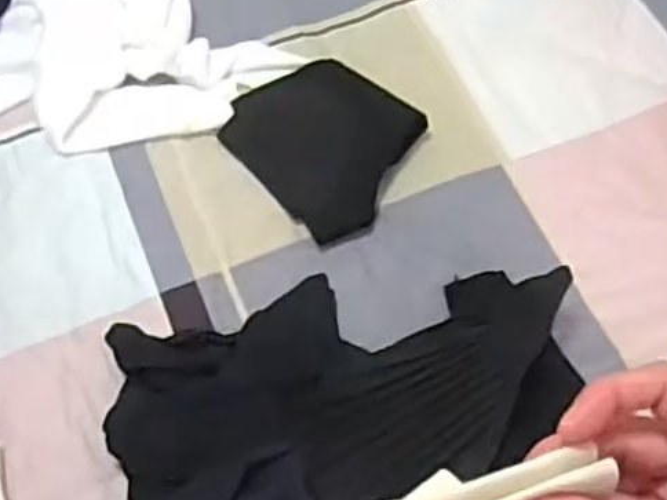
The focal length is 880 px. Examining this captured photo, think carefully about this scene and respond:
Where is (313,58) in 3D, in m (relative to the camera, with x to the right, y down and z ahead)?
(-0.028, -0.266, 1.213)

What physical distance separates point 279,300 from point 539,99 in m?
0.451

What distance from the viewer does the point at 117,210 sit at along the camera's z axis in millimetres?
1120

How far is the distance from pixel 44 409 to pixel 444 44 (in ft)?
2.315

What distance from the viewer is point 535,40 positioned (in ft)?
4.085

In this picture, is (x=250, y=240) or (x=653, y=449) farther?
(x=250, y=240)

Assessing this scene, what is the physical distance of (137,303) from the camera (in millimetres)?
1061

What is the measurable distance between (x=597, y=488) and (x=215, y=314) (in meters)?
0.784

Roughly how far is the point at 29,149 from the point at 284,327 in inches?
16.57

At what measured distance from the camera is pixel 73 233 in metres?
1.109

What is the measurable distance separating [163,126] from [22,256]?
248 millimetres

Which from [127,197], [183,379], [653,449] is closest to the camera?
[653,449]

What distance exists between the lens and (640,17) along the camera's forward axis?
1275 mm

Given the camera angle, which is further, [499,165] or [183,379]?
[499,165]

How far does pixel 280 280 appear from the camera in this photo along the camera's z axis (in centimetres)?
108.2

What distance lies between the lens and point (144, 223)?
1113mm

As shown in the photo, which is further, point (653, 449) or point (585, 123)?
point (585, 123)

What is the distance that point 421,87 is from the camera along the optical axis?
3.899ft

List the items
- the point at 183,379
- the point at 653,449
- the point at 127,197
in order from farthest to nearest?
1. the point at 127,197
2. the point at 183,379
3. the point at 653,449

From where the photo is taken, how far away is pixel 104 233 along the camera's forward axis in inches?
43.60

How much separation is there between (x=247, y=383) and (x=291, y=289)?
13.1 centimetres

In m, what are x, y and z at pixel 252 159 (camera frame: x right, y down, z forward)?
(-0.106, -0.119, 1.152)

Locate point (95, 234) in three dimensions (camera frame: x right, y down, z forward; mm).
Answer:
(-301, -19, 1107)
